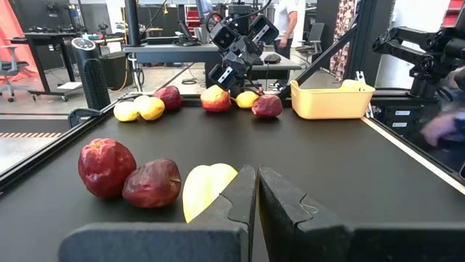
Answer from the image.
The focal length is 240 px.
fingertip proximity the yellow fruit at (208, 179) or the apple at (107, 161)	the yellow fruit
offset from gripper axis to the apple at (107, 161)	left by 0.186 m; down by 0.090 m
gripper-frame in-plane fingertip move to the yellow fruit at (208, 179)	left by 0.040 m; down by 0.088 m
